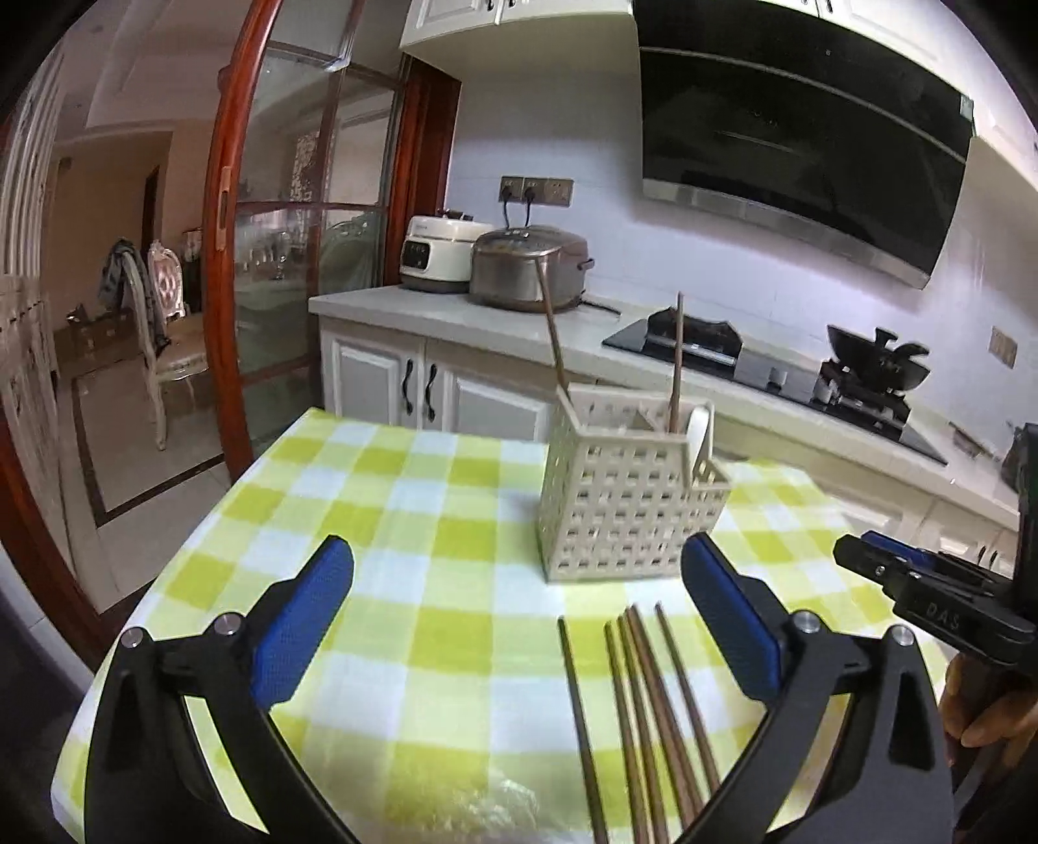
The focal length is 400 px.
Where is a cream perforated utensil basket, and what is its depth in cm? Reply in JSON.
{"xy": [627, 497], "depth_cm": 28.5}
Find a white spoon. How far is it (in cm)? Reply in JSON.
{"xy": [698, 422], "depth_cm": 33.2}
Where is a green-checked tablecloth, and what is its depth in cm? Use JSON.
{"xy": [390, 507], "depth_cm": 38.1}
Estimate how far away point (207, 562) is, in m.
0.26
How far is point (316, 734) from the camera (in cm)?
16.6
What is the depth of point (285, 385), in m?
1.12
